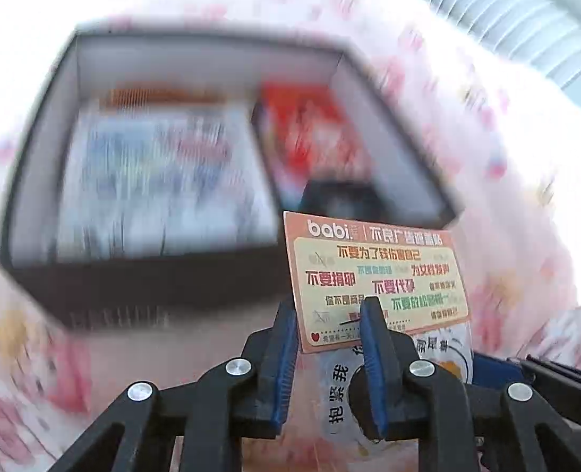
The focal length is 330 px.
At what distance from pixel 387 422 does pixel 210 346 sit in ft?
0.55

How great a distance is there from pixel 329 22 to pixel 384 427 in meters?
0.54

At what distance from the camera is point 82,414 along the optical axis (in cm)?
15.5

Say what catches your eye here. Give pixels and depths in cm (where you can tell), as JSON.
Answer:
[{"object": "sticker pack", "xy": [377, 281], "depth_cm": 13.1}, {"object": "box", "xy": [37, 206]}]

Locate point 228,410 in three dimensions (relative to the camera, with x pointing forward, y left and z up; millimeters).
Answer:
(66, 15, -39)

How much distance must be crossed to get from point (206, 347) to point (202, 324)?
0.053 feet

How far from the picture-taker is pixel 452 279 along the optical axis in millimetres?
148

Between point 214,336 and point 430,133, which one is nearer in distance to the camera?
point 214,336

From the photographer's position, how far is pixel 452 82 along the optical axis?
0.40 m

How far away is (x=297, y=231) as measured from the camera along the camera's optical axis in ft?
0.42

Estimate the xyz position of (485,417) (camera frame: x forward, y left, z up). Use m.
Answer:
(0.059, -0.045, -0.044)

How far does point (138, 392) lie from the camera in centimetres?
7.0

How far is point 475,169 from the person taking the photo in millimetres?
333

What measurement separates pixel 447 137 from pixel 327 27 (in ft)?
0.84

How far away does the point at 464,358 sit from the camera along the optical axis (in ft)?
0.44

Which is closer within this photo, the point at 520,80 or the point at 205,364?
the point at 205,364

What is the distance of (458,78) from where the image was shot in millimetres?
401

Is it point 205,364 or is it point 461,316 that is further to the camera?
point 205,364
